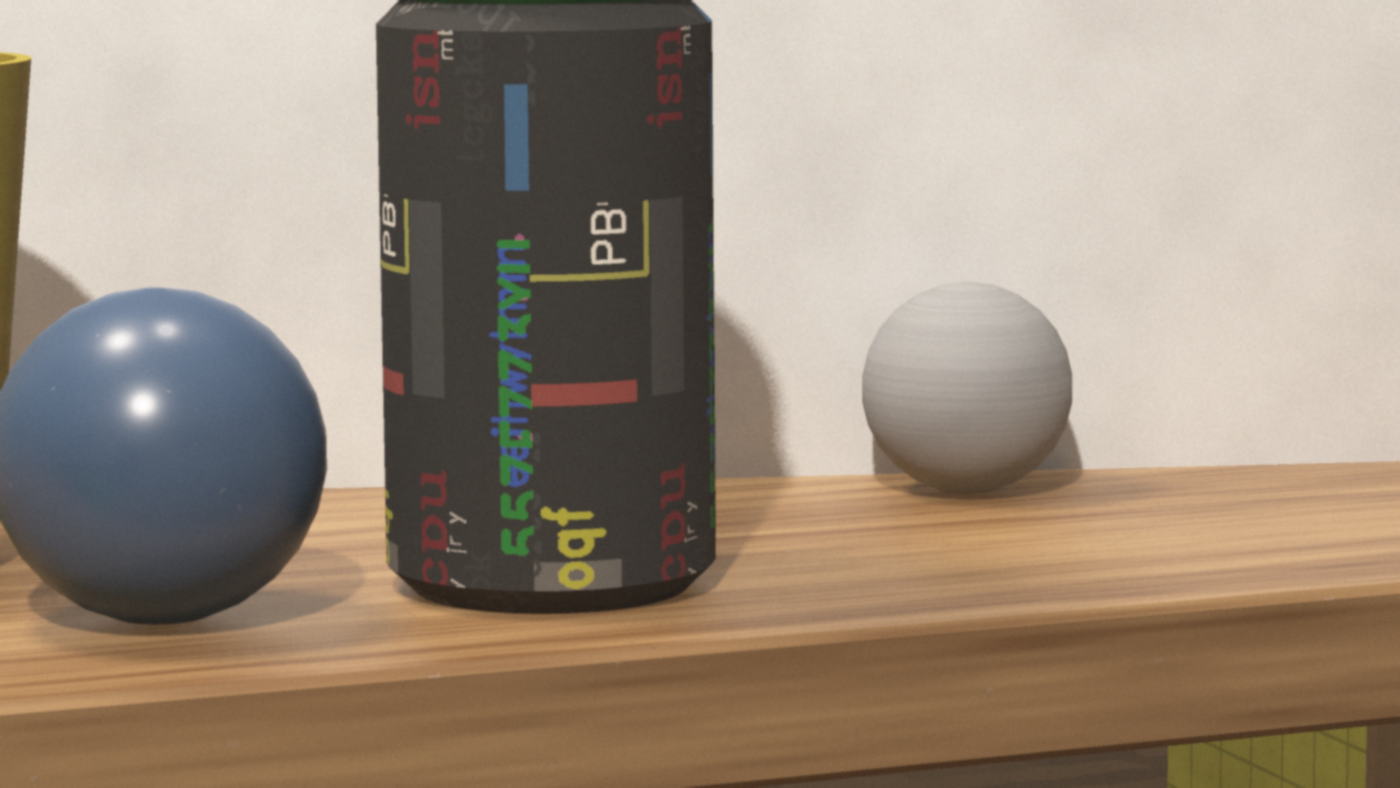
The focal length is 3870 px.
> Please report the distance between the lens and the spot at (1131, 182). (in inches)
36.6
> Estimate the camera's range to the ball located at (967, 387). (in inches)
34.7
> Tell me the distance between the camera and the spot at (105, 341). (in inches)
29.2
> Which lies at a shorter distance from the camera: the spot at (280, 324) or the spot at (418, 384)?
spot at (418, 384)
